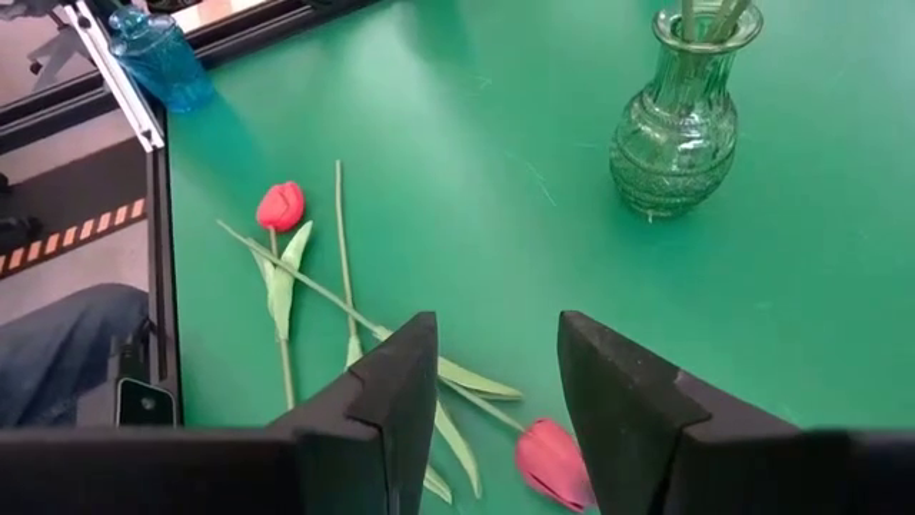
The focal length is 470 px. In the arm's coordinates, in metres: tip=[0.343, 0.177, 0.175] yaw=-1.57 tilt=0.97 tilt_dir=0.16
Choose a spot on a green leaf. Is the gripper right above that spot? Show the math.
Green leaf: at (446, 427)
Spot straight below the gripper: (546, 454)
Error right in the image ≈ -0.054 m
Error up in the image ≈ 0.019 m
Image right, in the arm's axes = (cos(yaw), sin(yaw)) = (cos(-1.57), sin(-1.57)) = (0.001, -1.000)
Image up, in the arm's axes = (-sin(yaw), cos(yaw)) = (1.000, 0.001)
Move = error right × image right + error up × image up = -0.054 × (0.001, -1.000) + 0.019 × (1.000, 0.001) = (0.019, 0.054) m
Target = tip + move = (0.343, 0.177) + (0.019, 0.054) = (0.362, 0.231) m
Length of the move = √(0.019² + 0.054²) = 0.057 m
Lined up (within 0.02 m)? 0.057 ≥ 0.02, so no
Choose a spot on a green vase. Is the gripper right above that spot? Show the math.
Green vase: at (675, 136)
Spot straight below the gripper: (546, 454)
Error right in the image ≈ 0.095 m
Error up in the image ≈ 0.161 m
Image right, in the arm's axes = (cos(yaw), sin(yaw)) = (cos(-1.57), sin(-1.57)) = (0.001, -1.000)
Image up, in the arm's axes = (-sin(yaw), cos(yaw)) = (1.000, 0.001)
Move = error right × image right + error up × image up = 0.095 × (0.001, -1.000) + 0.161 × (1.000, 0.001) = (0.161, -0.095) m
Target = tip + move = (0.343, 0.177) + (0.161, -0.095) = (0.504, 0.082) m
Length of the move = √(0.161² + (-0.095)²) = 0.187 m
Lined up (within 0.02 m)? 0.187 ≥ 0.02, so no
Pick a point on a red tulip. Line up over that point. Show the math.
Red tulip: at (280, 209)
Spot straight below the gripper: (546, 454)
Error right in the image ≈ -0.190 m
Error up in the image ≈ 0.191 m
Image right, in the arm's axes = (cos(yaw), sin(yaw)) = (cos(-1.57), sin(-1.57)) = (0.001, -1.000)
Image up, in the arm's axes = (-sin(yaw), cos(yaw)) = (1.000, 0.001)
Move = error right × image right + error up × image up = -0.190 × (0.001, -1.000) + 0.191 × (1.000, 0.001) = (0.191, 0.190) m
Target = tip + move = (0.343, 0.177) + (0.191, 0.190) = (0.534, 0.367) m
Length of the move = √(0.191² + 0.190²) = 0.269 m
Lined up before moving (within 0.02 m)? 0.269 ≥ 0.02, so no
